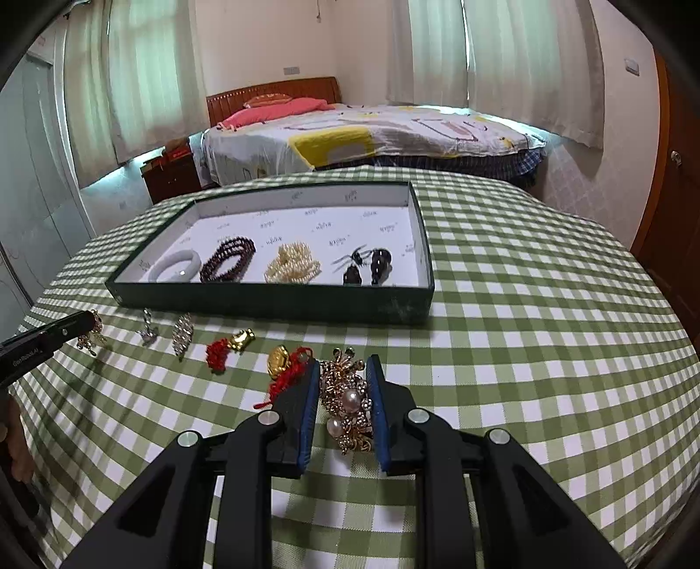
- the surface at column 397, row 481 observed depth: 108 mm
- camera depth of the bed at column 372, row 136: 579 mm
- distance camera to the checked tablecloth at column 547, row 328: 164 mm
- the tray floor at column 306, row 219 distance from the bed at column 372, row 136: 426 mm
